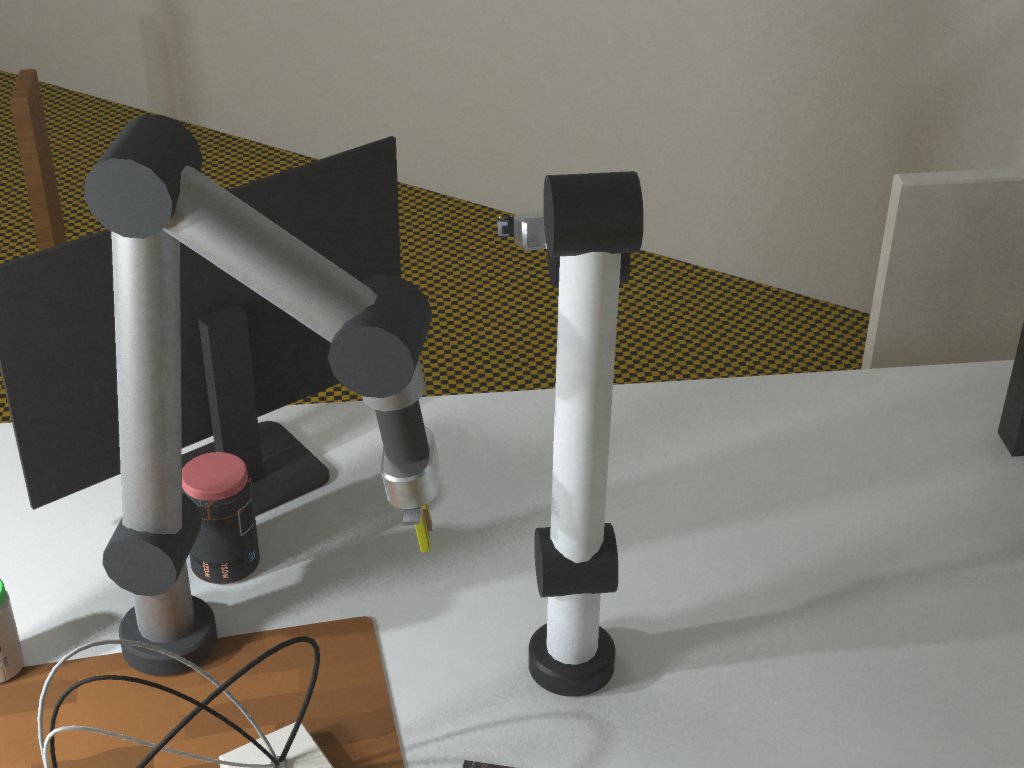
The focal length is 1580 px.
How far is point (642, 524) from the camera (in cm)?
210.7
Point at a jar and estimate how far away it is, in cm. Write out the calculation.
Location: (222, 518)
Endpoints: (213, 452), (227, 583)
Apparent size = sqrt((227 - 213)^2 + (583 - 452)^2) = 132 px
Actual size: about 16.9 cm
Distance = focal length * actual size / apparent size = 1580 * 16.9 / 132 = 202.3 cm
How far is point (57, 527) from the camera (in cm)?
209.3
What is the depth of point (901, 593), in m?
2.003
